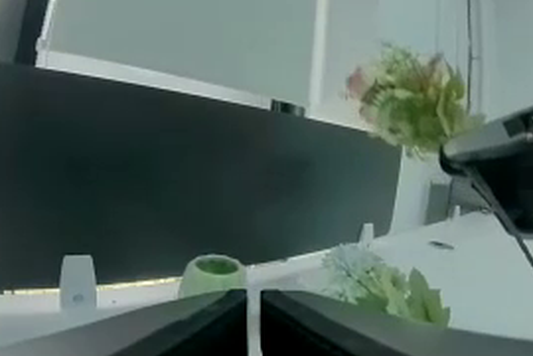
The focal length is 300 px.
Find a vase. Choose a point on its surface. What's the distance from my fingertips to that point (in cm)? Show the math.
Where the fingertips would meet: pixel (274, 284), depth: about 11.0 cm
Vase: pixel (208, 275), depth: about 16.5 cm
Forward = object depth - fingertip depth = 16.5 - 11.0 = 5.5 cm
Right of the fingertips: about -3.5 cm
Down from the fingertips: about 2.2 cm
Distance = sqrt(forward^2 + right^2 + down^2) = sqrt(5.5^2 + (-3.5)^2 + 2.2^2) = 6.9 cm
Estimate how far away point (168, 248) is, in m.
0.355
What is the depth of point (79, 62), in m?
0.502
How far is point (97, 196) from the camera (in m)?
0.300
